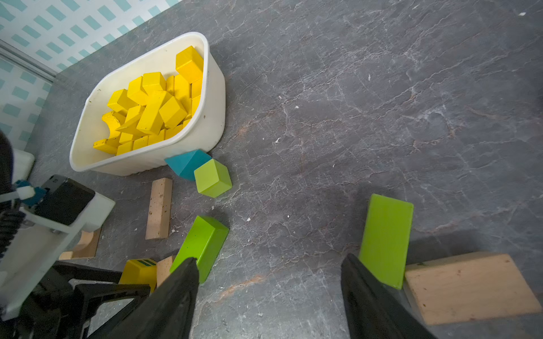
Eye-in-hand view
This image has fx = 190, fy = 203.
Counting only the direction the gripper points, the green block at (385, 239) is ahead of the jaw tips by 43 mm.
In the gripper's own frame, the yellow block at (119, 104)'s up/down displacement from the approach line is 27 mm up.
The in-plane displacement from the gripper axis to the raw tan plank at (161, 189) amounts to 149 mm left and 61 mm down.
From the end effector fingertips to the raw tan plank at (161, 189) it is 225 mm.
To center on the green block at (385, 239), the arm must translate right.
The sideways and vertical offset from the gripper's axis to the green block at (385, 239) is 89 mm right and 24 mm down.
